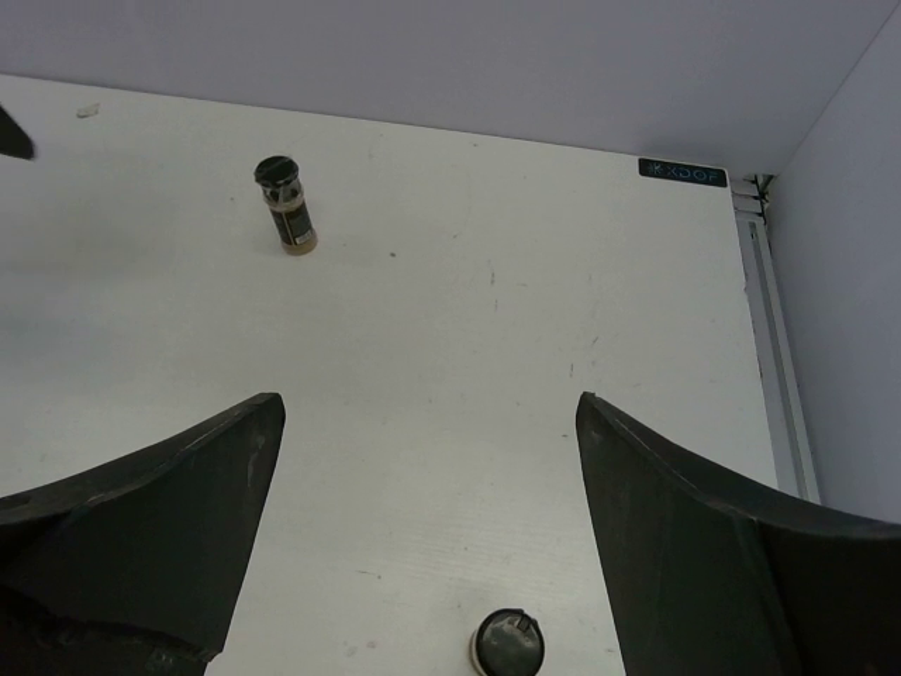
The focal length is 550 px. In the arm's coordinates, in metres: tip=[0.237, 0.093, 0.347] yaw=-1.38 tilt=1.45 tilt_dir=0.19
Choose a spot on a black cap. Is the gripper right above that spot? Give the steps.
Black cap: pixel (508, 641)
Spot straight below the gripper: (436, 596)
Gap right in the picture ~ 0.044 m
Gap up in the picture ~ -0.039 m
Picture right, in the arm's axes = (cos(yaw), sin(yaw)) = (cos(-1.38), sin(-1.38)) = (0.190, -0.982)
Picture up, in the arm's axes = (-sin(yaw), cos(yaw)) = (0.982, 0.190)
Move = gap right * picture right + gap up * picture up = 0.044 * (0.190, -0.982) + (-0.039) * (0.982, 0.190) = (-0.030, -0.051) m
New position = tip + move = (0.237, 0.093) + (-0.030, -0.051) = (0.207, 0.042) m
Distance to move = sqrt((-0.030)**2 + (-0.051)**2) = 0.059 m
Lined up (within 0.02 m)? 0.059 >= 0.02, so no
